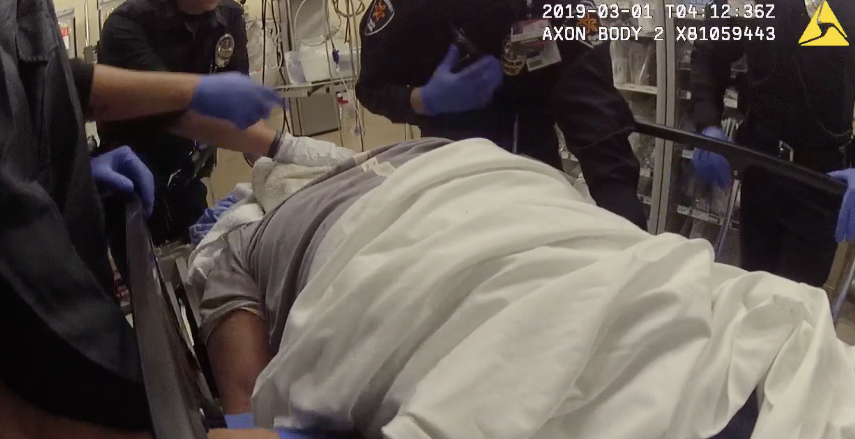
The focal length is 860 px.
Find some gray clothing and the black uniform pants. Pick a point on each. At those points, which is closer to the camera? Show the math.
Gray clothing: pixel (293, 240), depth: about 174.7 cm
Black uniform pants: pixel (789, 219), depth: about 257.3 cm
Comparison: 174.7 < 257.3
Closer: gray clothing
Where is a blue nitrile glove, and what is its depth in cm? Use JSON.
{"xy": [234, 98], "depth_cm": 175.5}
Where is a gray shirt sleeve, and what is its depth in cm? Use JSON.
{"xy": [230, 284], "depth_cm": 183.2}
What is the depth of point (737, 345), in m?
1.347
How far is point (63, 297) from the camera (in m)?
1.195
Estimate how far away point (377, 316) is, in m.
1.400
